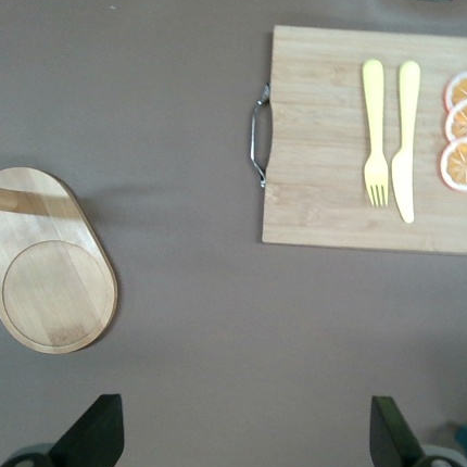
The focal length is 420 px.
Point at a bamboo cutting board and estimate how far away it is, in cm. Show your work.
Location: (316, 197)
Endpoints: (409, 250), (422, 35)
Size in the image = √((422 - 409)² + (250 - 35)²) = 215 px
Actual size ≈ 23.6 cm
Distance = focal length · actual size / size in the image = 420 · 23.6 / 215 = 46.1 cm
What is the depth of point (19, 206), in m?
0.469
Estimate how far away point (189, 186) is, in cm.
48.0
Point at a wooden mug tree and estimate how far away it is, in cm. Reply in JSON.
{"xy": [38, 255], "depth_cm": 47.2}
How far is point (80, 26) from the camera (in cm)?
47.5
